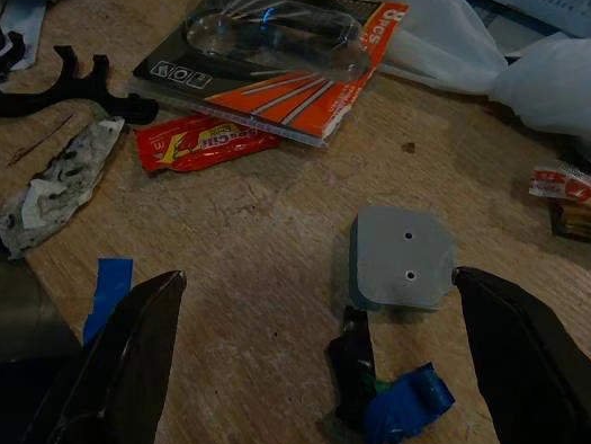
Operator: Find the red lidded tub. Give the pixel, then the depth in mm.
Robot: no red lidded tub in view
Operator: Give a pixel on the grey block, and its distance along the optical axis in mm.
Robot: (401,259), 188 millimeters
